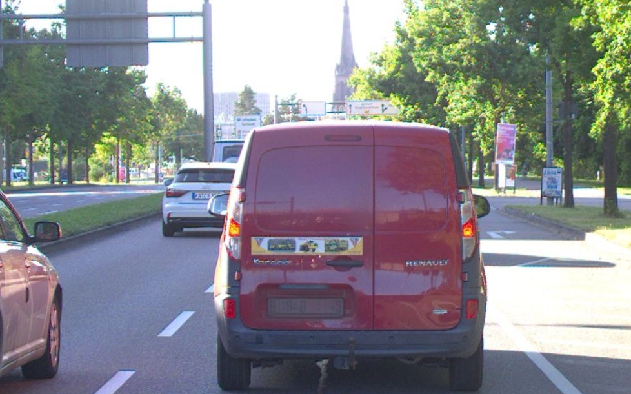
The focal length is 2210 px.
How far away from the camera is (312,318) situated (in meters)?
13.5

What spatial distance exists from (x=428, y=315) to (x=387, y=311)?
248 mm

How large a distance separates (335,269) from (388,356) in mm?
623

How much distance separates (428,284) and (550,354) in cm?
402

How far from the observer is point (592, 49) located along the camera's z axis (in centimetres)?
5065

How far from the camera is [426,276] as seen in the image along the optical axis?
1348 cm

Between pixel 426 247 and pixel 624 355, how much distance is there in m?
4.31

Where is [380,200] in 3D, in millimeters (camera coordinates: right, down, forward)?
(398, 25, 13479)

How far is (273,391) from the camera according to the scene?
14516mm

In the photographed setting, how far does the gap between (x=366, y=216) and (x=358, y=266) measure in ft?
1.00

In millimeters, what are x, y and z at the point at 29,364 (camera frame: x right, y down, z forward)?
(-1746, 1014, 13561)

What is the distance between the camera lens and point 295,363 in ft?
44.2

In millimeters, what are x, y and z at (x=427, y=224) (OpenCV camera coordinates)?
(683, 165, 13481)

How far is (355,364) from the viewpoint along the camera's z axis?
1342 centimetres

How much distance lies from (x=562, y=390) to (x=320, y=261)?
2214mm

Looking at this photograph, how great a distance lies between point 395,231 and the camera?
13.5m

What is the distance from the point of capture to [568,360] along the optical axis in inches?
661

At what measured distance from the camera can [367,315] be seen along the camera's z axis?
13422 mm
